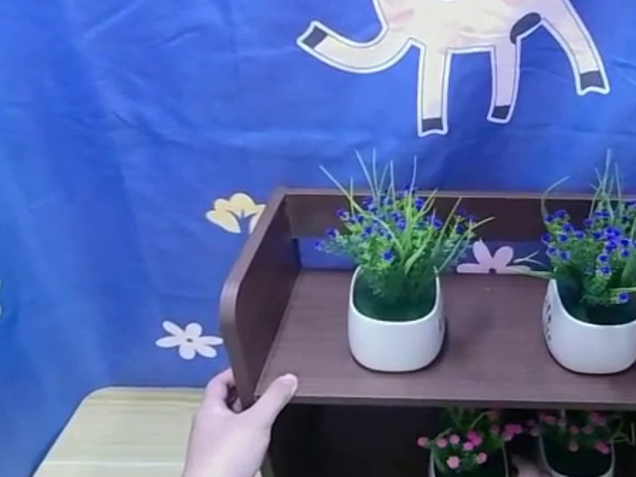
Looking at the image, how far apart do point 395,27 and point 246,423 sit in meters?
0.391

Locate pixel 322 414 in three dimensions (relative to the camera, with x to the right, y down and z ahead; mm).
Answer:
(8, 240, 846)

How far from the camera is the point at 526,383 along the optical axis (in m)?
0.598

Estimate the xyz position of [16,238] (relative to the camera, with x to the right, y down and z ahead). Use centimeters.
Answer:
(-31.5, -0.1, 80.2)

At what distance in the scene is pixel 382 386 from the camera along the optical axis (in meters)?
0.601

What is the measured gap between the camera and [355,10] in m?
0.570

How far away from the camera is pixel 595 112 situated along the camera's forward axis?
0.619 m

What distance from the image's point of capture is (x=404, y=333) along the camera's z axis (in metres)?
0.597

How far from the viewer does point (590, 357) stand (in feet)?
1.891

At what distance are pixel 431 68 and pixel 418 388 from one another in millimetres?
318

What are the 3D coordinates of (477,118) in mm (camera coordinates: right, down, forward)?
(154, -131, 638)

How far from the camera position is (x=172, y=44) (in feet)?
2.026

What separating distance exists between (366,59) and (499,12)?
12.7cm

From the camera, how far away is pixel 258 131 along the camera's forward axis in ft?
2.185

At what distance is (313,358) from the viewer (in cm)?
63.6
